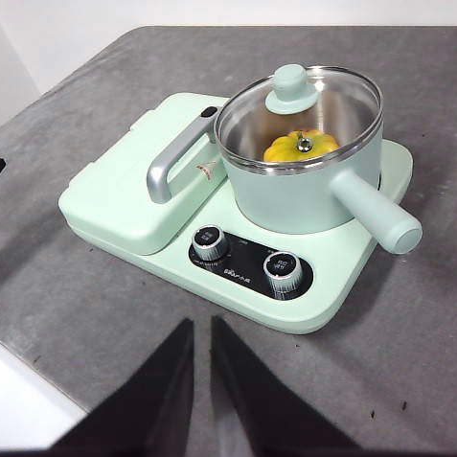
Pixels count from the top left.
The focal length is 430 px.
Find any lid and give the pixel. It may not be in the frame, in which case answer 'n/a'.
[293, 91]
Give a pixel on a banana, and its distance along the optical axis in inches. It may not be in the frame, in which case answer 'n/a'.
n/a
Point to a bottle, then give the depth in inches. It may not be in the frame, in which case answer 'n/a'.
n/a
Give the pixel coordinates of the pumpkin. It may not be in the frame, in which case answer 'n/a'.
[300, 146]
